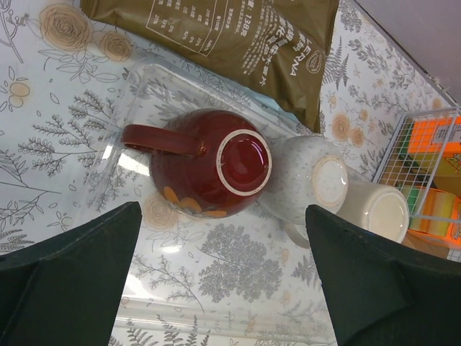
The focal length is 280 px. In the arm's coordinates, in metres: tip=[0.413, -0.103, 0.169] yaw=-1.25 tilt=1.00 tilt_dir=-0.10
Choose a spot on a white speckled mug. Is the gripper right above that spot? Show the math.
White speckled mug: at (310, 169)
Going straight down, the gripper lands at: (143, 193)
Gap right in the picture ≈ 0.133 m
Gap up in the picture ≈ 0.024 m
Picture right, in the arm's axes = (cos(yaw), sin(yaw)) = (cos(-1.25), sin(-1.25)) = (0.315, -0.949)
Picture up, in the arm's axes = (-sin(yaw), cos(yaw)) = (0.949, 0.315)
Move = gap right * picture right + gap up * picture up = 0.133 * (0.315, -0.949) + 0.024 * (0.949, 0.315) = (0.065, -0.119) m
Goal = tip + move = (0.413, -0.103) + (0.065, -0.119) = (0.478, -0.222) m
Length of the move = sqrt(0.065^2 + (-0.119)^2) = 0.136 m
Lined up (within 0.02 m)? 0.136 >= 0.02, so no
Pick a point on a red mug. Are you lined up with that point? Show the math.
Red mug: at (212, 160)
Going straight down, the gripper lands at: (143, 193)
Gap right in the picture ≈ 0.031 m
Gap up in the picture ≈ 0.030 m
Picture right, in the arm's axes = (cos(yaw), sin(yaw)) = (cos(-1.25), sin(-1.25)) = (0.315, -0.949)
Picture up, in the arm's axes = (-sin(yaw), cos(yaw)) = (0.949, 0.315)
Move = gap right * picture right + gap up * picture up = 0.031 * (0.315, -0.949) + 0.030 * (0.949, 0.315) = (0.038, -0.020) m
Goal = tip + move = (0.413, -0.103) + (0.038, -0.020) = (0.451, -0.123) m
Length of the move = sqrt(0.038^2 + (-0.020)^2) = 0.043 m
Lined up (within 0.02 m)? 0.043 >= 0.02, so no
